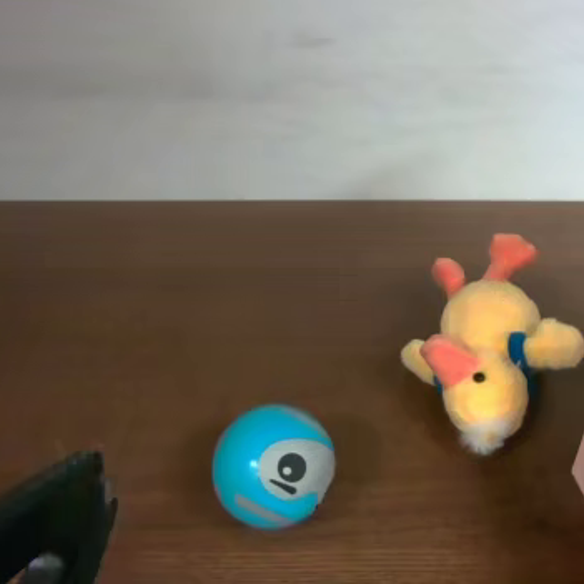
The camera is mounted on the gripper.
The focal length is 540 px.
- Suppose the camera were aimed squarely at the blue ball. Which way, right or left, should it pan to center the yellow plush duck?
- right
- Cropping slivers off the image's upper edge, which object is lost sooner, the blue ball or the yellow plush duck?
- the yellow plush duck
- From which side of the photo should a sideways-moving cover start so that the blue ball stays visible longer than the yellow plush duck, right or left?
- right
